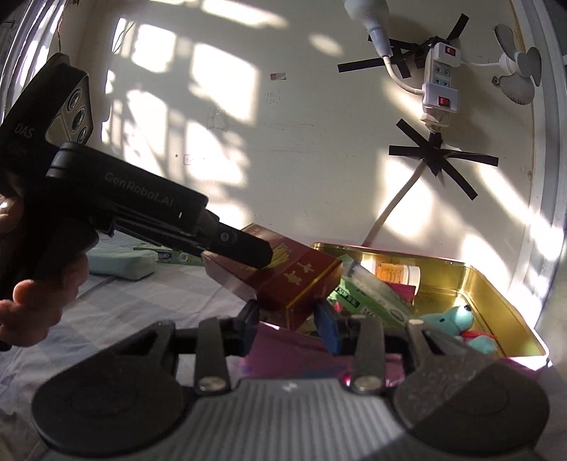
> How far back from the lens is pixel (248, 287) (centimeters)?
13.5cm
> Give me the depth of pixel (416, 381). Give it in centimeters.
5.3cm
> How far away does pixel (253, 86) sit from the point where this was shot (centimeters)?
46.9cm
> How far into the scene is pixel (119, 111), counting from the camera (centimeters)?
55.5cm
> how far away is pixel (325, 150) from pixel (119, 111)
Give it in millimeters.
580mm
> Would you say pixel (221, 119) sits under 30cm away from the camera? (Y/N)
N
